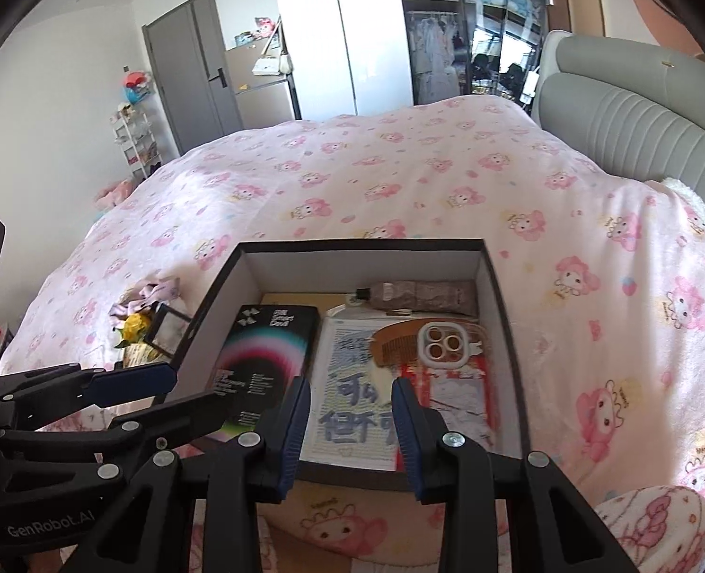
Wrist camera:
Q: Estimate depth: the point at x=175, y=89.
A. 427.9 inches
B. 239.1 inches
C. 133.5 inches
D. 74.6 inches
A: D.
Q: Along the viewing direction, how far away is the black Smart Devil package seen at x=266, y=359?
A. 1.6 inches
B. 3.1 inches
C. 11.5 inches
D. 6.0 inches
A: C.
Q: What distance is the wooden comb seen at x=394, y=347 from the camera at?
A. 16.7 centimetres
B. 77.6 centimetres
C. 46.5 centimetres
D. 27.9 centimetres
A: D.
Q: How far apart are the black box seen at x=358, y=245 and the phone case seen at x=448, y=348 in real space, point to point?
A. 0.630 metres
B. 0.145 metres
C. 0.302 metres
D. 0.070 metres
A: B.
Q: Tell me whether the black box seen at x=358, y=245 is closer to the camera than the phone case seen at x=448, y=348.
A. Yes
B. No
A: B.
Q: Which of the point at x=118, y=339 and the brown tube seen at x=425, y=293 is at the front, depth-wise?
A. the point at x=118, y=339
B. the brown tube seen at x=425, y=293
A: B.
